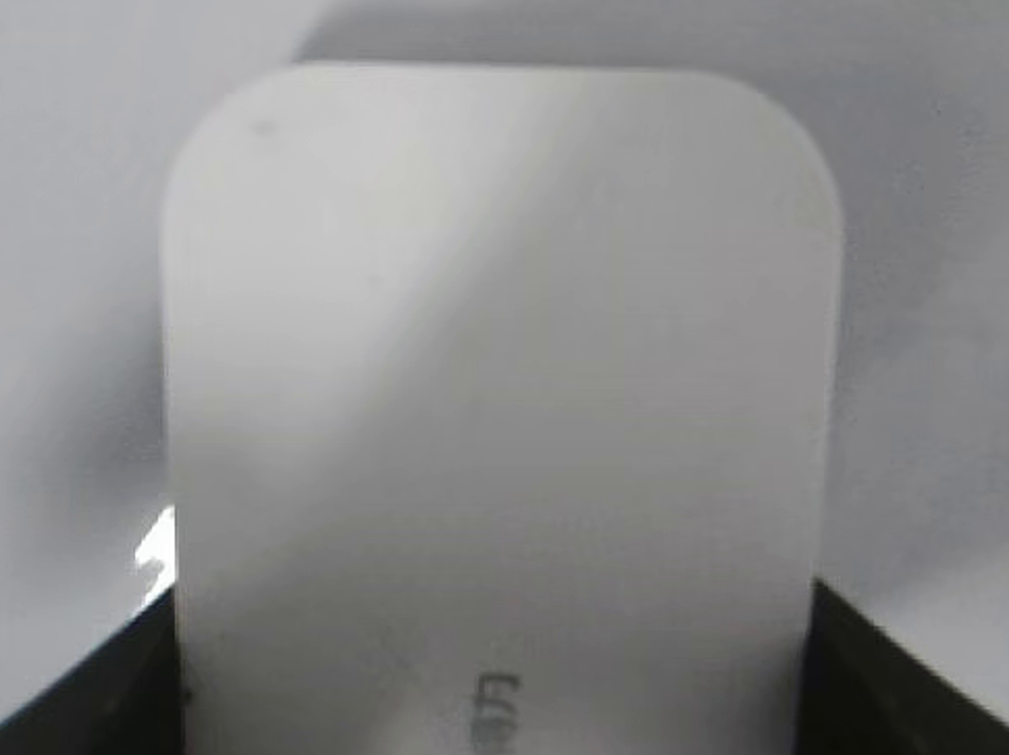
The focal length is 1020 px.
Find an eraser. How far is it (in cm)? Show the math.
Location: (500, 500)
Opposite edges: (177, 511), (820, 511)
Apparent size = 820 - 177 = 643 px
True size ≈ 6.1 cm
Depth = focal length × true size / apparent size = 1020 × 6.1 / 643 = 9.7 cm
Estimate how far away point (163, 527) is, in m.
0.14
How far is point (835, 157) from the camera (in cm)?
12.4
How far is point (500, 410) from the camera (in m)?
0.10
